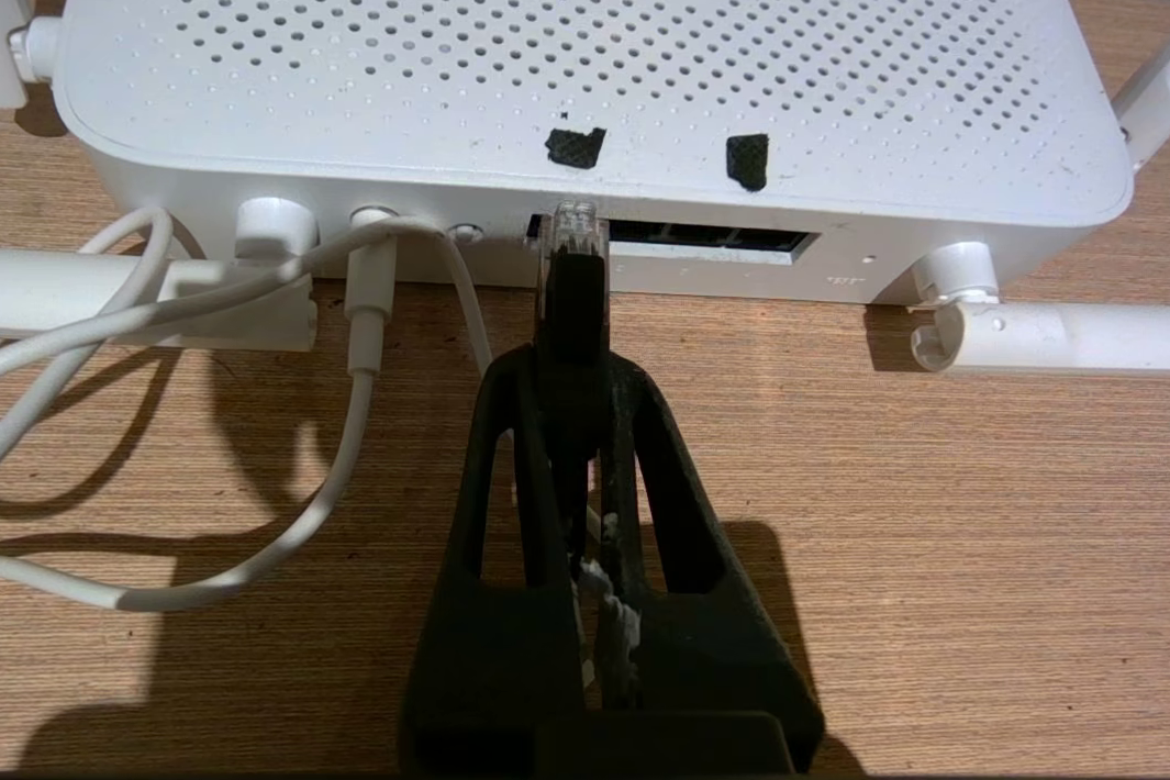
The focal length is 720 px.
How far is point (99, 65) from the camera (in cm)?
11.4
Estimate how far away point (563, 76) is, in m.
0.123
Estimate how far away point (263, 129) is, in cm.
11.4
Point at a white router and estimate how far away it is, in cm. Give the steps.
Pixel: (823, 149)
Edges: (106, 186), (1132, 186)
Apparent size = 1132 - 106 = 1026 px
Physical size: about 18.2 cm
Distance from the camera = focal length * physical size / apparent size = 720 * 18.2 / 1026 = 12.8 cm
